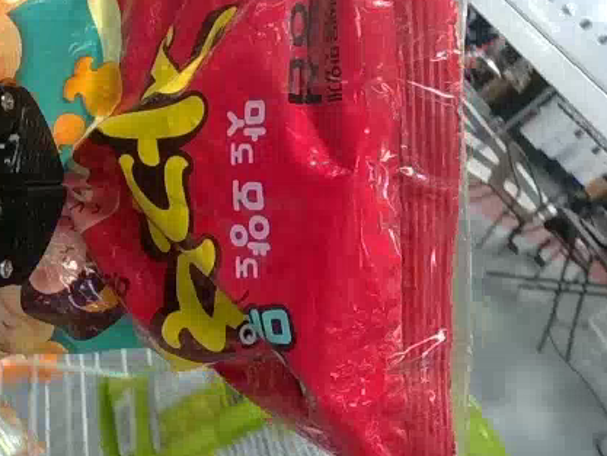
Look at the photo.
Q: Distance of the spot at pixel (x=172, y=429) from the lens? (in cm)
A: 33.6
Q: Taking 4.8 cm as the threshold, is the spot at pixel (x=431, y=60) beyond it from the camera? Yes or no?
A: Yes.
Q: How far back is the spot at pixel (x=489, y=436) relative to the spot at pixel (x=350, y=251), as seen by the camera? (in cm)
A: 17.7
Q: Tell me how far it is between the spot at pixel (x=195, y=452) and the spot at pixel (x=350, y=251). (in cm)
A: 25.4
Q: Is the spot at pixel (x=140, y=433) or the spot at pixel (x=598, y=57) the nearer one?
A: spot at pixel (x=598, y=57)
